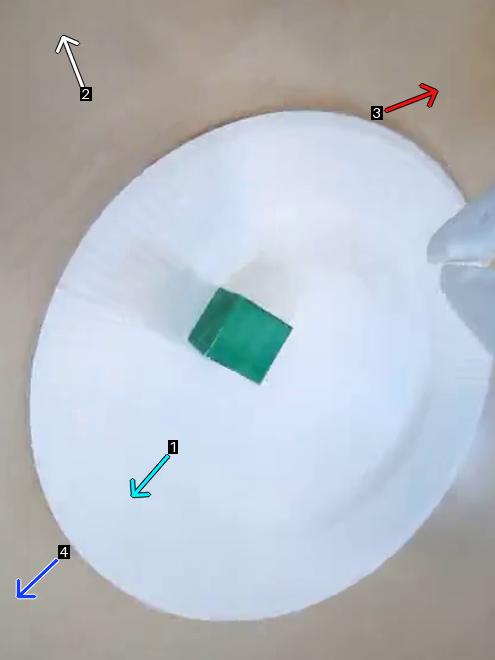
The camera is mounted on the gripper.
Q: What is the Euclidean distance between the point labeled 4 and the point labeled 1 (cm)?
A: ~3.9 centimeters.
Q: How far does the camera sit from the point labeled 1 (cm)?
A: ~12.1 centimeters.
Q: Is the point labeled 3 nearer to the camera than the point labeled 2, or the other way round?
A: The point labeled 2.
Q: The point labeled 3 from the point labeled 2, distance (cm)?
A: ~13.1 centimeters.
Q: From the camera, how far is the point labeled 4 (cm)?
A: ~11.0 centimeters.
